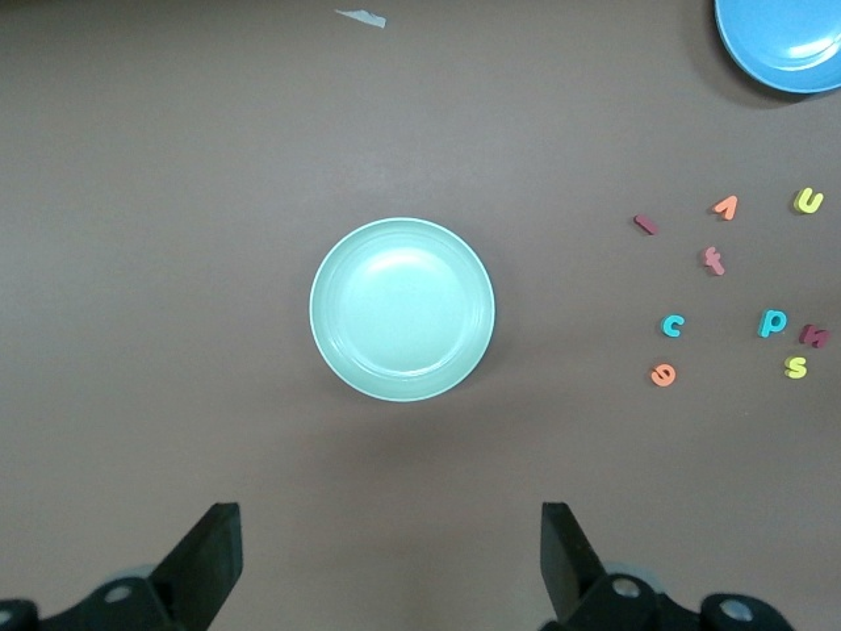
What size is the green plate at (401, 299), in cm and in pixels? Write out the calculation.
True size ≈ 19.6 cm
Opposite edges: (310, 310), (494, 310)
Apparent size = 494 − 310 = 184 px
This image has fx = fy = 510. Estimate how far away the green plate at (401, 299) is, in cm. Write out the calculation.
Distance = focal length × true size ÷ apparent size = 510 × 19.6 ÷ 184 = 54.3 cm
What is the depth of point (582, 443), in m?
0.588
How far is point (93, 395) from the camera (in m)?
0.578
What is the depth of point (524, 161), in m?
0.547
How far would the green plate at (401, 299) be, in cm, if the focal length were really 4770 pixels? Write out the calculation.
Distance = focal length × true size ÷ apparent size = 4770 × 19.6 ÷ 184 = 508.1 cm
